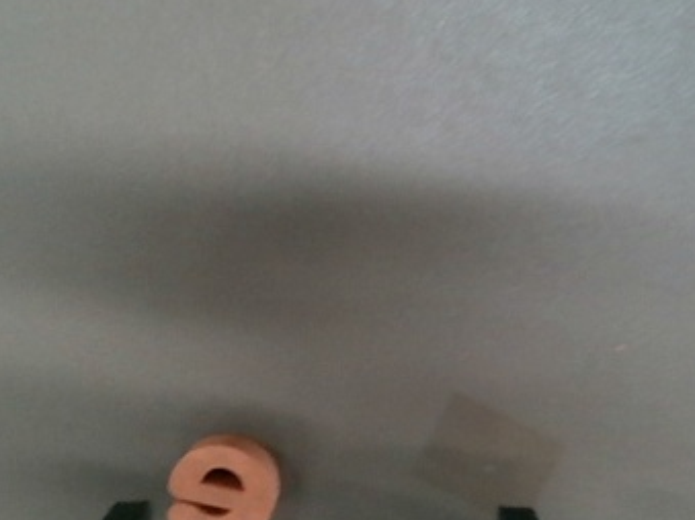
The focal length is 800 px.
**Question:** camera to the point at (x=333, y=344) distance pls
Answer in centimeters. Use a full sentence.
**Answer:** Relative to the camera, the point at (x=333, y=344) sits at a depth of 19.0 centimeters.

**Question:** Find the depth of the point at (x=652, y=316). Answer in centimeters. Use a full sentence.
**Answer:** Along the camera's viewing axis, the point at (x=652, y=316) is 18.0 centimeters out.

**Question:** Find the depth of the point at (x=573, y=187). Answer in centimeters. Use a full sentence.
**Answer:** From the viewpoint of this photo, the point at (x=573, y=187) is 17.8 centimeters away.

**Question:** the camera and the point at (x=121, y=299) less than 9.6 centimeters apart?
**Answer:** No.

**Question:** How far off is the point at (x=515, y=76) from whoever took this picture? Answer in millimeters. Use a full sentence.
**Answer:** The distance between the lens and the point at (x=515, y=76) is 176 millimeters.

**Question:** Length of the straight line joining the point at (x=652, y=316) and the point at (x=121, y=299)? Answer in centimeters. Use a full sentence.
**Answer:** The distance of the point at (x=652, y=316) from the point at (x=121, y=299) is about 12.6 centimeters.

